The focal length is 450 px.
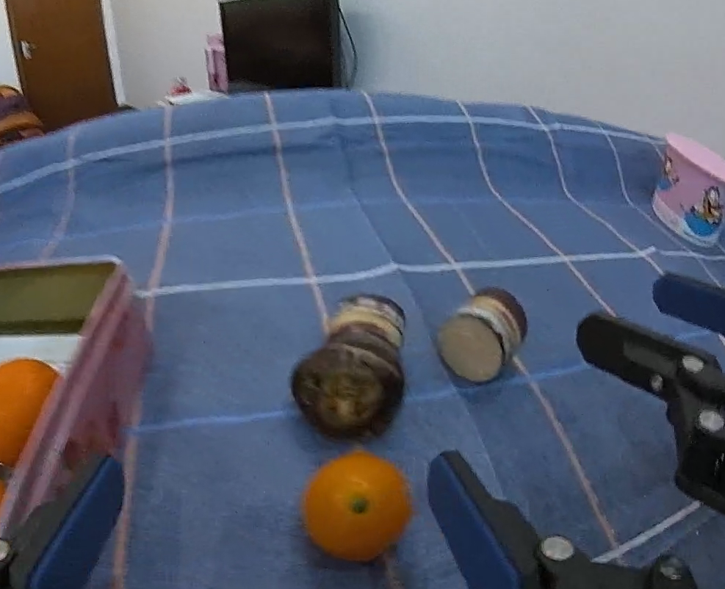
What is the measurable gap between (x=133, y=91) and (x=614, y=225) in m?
4.143

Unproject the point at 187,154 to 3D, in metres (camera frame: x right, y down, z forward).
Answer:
(-0.137, -0.117, 0.334)

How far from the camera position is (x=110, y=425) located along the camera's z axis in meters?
0.145

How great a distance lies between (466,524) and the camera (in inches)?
3.30

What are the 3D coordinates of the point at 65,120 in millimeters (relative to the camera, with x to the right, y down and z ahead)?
(-2614, -1696, 3242)

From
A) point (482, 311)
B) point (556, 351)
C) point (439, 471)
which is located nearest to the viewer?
point (439, 471)

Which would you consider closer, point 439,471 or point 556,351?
point 439,471

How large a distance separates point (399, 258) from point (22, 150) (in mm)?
355

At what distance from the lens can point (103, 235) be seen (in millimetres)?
282

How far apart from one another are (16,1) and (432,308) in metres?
4.364

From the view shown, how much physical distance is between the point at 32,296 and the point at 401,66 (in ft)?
4.961

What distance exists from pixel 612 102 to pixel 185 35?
2491 mm

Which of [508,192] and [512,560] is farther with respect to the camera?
[508,192]

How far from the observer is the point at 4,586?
0.145 feet

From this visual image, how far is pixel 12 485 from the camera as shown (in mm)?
86

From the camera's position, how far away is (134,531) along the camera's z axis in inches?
4.89

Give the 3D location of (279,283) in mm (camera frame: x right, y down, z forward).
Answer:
(-46, -6, 246)

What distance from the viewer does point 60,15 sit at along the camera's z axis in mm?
2731

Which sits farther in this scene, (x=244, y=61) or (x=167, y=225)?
(x=244, y=61)

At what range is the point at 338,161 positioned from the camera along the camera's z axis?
356mm

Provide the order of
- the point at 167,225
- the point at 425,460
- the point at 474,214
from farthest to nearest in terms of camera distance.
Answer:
the point at 474,214, the point at 167,225, the point at 425,460

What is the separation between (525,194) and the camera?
380mm

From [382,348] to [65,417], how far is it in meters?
0.116
